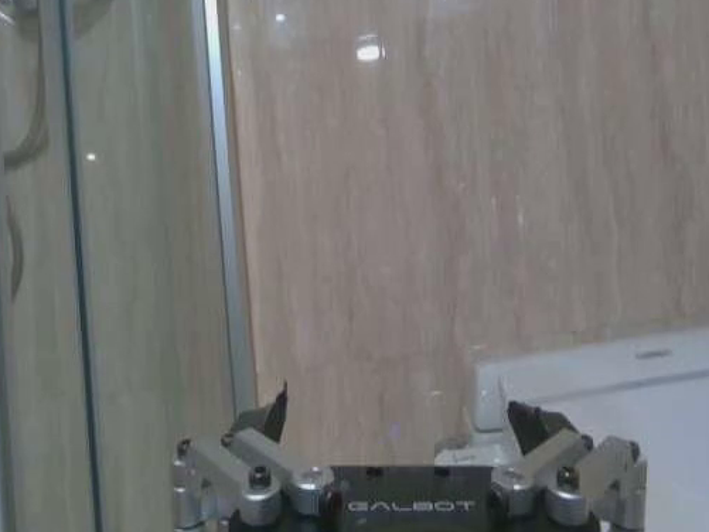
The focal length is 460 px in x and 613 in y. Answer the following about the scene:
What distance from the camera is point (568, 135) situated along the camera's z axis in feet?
2.54

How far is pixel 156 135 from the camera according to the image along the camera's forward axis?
0.63 m

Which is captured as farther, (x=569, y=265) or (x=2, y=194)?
(x=569, y=265)

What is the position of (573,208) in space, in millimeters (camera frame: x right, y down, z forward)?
(375, -74, 766)

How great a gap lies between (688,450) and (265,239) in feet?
2.13

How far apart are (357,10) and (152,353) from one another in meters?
0.57

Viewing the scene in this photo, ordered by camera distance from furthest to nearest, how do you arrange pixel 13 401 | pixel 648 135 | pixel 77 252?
pixel 648 135 > pixel 77 252 > pixel 13 401

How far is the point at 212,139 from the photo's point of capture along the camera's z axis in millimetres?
797

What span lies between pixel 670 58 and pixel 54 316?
0.91 metres

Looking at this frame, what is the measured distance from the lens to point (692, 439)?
0.43m

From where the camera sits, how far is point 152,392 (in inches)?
22.13

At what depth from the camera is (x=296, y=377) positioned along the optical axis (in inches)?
31.16

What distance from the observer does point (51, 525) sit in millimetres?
389

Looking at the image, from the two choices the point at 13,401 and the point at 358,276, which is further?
the point at 358,276

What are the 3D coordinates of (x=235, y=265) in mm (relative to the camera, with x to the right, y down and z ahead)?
(-198, -1, 772)

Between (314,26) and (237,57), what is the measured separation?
0.15 m

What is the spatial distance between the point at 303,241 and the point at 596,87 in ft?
1.80

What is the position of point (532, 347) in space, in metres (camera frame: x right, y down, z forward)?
(0.302, 0.104, 0.764)

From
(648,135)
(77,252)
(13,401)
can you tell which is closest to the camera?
(13,401)

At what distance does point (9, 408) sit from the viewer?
36.4cm

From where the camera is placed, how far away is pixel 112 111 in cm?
52.4

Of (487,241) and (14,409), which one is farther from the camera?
(487,241)

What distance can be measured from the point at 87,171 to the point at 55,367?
0.14 meters
